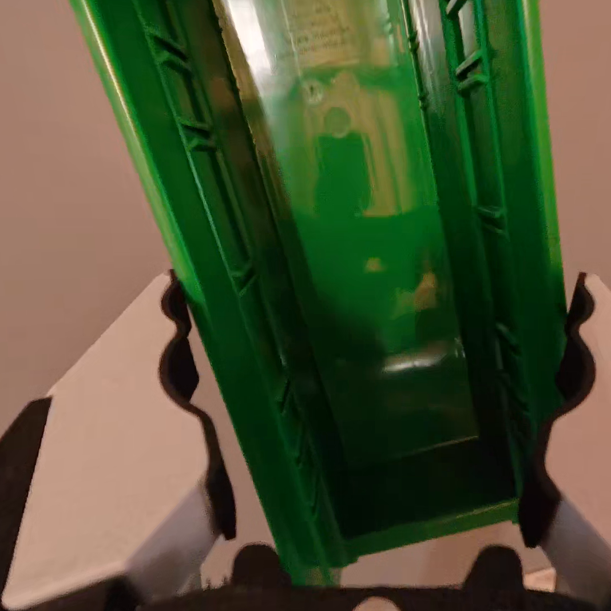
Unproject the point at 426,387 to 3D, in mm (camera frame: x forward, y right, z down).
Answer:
(221, 62, 41)

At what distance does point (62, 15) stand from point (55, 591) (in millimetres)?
323

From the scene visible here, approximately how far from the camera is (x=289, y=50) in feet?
0.618

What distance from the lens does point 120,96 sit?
0.398 ft

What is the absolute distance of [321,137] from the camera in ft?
0.638

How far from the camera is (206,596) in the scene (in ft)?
0.180

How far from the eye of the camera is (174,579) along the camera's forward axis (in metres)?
0.069

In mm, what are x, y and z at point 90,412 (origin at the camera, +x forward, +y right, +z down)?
(89, -36, 19)

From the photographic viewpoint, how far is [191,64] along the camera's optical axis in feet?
0.522

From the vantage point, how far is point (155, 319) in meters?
0.112

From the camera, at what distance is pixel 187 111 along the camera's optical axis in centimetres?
14.8

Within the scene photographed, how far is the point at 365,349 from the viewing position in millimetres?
218

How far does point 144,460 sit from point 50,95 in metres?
0.298

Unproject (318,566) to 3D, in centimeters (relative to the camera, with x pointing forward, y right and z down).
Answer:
(17.7, 0.7, 10.0)
